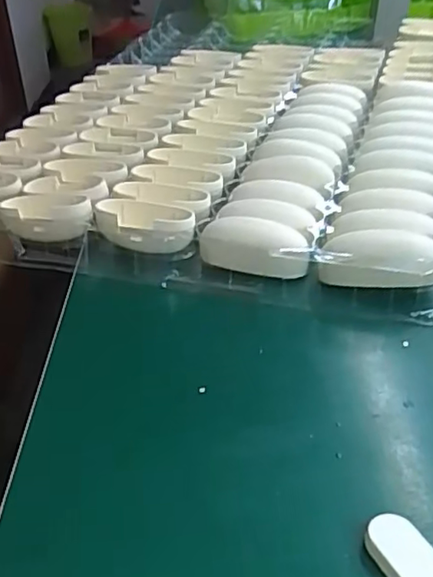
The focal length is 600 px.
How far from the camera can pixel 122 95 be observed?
1.995 feet

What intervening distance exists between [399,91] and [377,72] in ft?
0.19

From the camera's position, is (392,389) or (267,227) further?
(267,227)

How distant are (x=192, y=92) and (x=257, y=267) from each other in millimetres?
298

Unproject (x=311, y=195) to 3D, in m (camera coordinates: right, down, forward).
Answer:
(0.064, -0.062, 0.428)

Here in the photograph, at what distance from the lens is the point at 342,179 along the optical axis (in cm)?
45.3

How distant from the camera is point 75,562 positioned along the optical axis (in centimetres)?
23.3

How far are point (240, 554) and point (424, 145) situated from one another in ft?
1.19

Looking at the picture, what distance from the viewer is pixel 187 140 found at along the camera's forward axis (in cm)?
50.9

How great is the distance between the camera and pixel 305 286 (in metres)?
0.38

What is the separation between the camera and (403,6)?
813 millimetres

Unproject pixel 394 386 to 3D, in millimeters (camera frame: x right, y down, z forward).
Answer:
(89, 49, 306)

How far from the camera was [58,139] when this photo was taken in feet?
1.71

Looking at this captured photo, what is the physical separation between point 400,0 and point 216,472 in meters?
0.73

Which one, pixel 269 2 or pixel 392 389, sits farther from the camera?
pixel 269 2

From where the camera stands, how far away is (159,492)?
25.9 cm

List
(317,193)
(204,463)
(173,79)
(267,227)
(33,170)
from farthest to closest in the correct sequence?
(173,79) > (33,170) > (317,193) > (267,227) > (204,463)

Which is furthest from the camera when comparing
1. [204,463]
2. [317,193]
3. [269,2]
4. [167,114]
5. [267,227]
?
[269,2]

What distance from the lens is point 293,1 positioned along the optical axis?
0.89 m

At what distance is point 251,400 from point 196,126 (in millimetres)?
305

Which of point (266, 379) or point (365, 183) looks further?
point (365, 183)

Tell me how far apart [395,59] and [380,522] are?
582 millimetres

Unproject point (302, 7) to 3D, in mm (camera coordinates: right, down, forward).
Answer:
(118, -389, 910)
